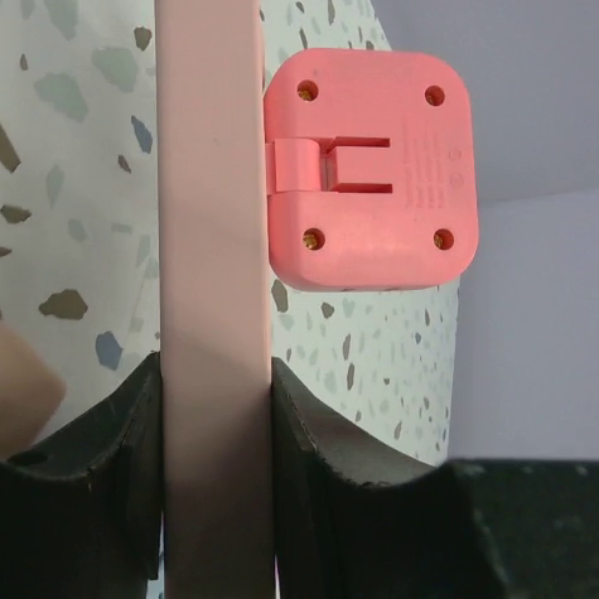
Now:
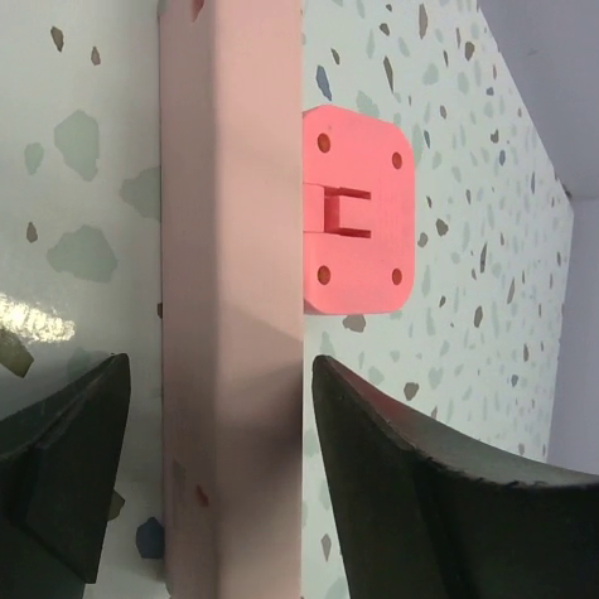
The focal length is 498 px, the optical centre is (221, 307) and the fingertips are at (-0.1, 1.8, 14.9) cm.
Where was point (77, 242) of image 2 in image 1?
[57, 83]
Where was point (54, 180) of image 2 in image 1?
[42, 30]
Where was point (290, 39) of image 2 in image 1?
out of view
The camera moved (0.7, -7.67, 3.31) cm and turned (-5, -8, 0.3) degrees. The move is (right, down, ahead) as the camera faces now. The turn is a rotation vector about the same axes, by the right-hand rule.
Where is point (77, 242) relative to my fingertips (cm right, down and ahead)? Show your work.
Match in image 1: (57, 83)
Lens distortion: small
Corrected for the turn = (57, 83) rotated by (5, 8, -0.3) degrees = (125, 38)
Disparity in y = 38 - 242 = -204 px
Pixels from centre = 38 - 307 = -269 px
Depth = (focal length * move down - pixels from centre * move ahead) / disparity = (498 * (-7.67) - (-269) * 3.31) / (-204) = (-3819.66 - (-890.39)) / (-204) = -2929.27 / (-204) = 14.4 cm
Right of the camera = (x - centre x) * depth / focal length = (77 - 221) * 14.4 / 498 = -4.2 cm
Down from the camera = (y - centre y) * depth / focal length = (242 - 307) * 14.4 / 498 = -1.9 cm
From the fingertips = (right, down, depth) - fingertips = (-4.2, -1.9, 14.4) - (-0.1, 1.8, 14.9) = (-4.1, -3.7, -0.5) cm
Between the fingers? no
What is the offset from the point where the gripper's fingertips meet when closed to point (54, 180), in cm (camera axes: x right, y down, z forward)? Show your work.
Match in image 1: (42, 30)
Lens distortion: small
Corrected for the turn = (42, 30) rotated by (5, 8, -0.3) degrees = (108, -16)
Disparity in y = -16 - 180 = -196 px
Pixels from centre = -16 - 307 = -323 px
Depth = (focal length * move down - pixels from centre * move ahead) / disparity = (498 * (-7.67) - (-323) * 3.31) / (-196) = (-3819.66 - (-1069.13)) / (-196) = -2750.53 / (-196) = 14.0 cm
Right of the camera = (x - centre x) * depth / focal length = (54 - 221) * 14.0 / 498 = -4.7 cm
Down from the camera = (y - centre y) * depth / focal length = (180 - 307) * 14.0 / 498 = -3.6 cm
From the fingertips = (right, down, depth) - fingertips = (-4.7, -3.6, 14.0) - (-0.1, 1.8, 14.9) = (-4.6, -5.4, -0.9) cm
Between the fingers? no
